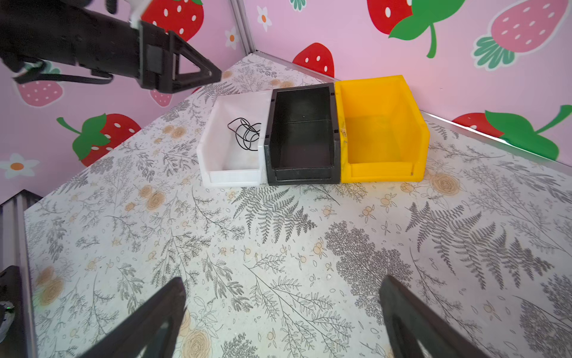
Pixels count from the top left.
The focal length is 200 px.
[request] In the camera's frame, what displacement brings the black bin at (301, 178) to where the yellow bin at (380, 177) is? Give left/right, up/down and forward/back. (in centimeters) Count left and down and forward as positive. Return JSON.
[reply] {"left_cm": -12.0, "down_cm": -0.3, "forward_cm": -2.4}
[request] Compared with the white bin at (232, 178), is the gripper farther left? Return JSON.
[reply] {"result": false}
